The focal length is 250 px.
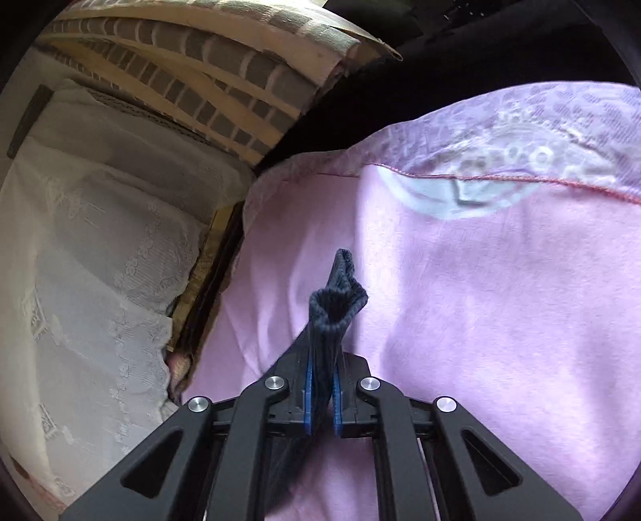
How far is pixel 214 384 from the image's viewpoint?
0.995 feet

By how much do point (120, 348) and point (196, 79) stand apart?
633mm

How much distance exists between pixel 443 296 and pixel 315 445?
10.5 centimetres

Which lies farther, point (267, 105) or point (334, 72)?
point (267, 105)

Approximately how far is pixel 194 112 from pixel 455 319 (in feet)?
1.520

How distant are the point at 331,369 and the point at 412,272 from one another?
0.058 m

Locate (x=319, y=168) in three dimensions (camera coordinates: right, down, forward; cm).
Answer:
(-0.3, -13.2, 29.7)

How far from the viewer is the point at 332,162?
27.6 centimetres

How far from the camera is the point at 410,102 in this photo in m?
0.221

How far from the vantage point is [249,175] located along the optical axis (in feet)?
1.783

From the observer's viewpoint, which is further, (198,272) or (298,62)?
(198,272)

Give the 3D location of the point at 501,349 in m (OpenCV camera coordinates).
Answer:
(0.063, 0.027, 0.066)

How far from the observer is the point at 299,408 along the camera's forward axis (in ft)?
0.235

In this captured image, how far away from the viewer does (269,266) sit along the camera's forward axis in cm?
28.2

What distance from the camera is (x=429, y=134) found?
0.134 meters

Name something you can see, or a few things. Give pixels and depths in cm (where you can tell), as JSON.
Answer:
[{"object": "pink sheet", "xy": [500, 320], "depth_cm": 7.0}, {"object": "lace cover", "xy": [100, 240]}]

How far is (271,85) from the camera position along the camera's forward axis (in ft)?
0.616

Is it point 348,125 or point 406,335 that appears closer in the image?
point 406,335
